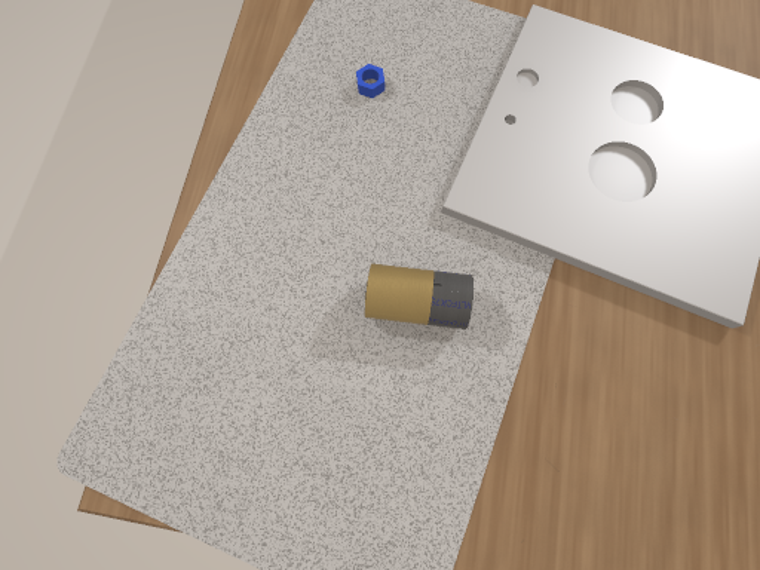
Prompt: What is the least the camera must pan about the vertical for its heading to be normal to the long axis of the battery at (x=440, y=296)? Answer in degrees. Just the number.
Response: 7

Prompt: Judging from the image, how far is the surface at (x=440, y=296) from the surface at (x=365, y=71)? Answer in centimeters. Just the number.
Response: 18

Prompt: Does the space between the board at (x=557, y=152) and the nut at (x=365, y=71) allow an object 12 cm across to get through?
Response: No.

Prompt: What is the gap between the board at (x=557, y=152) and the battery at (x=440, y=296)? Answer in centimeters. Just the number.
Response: 4

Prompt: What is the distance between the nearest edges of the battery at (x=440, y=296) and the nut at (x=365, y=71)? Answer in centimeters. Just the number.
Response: 13

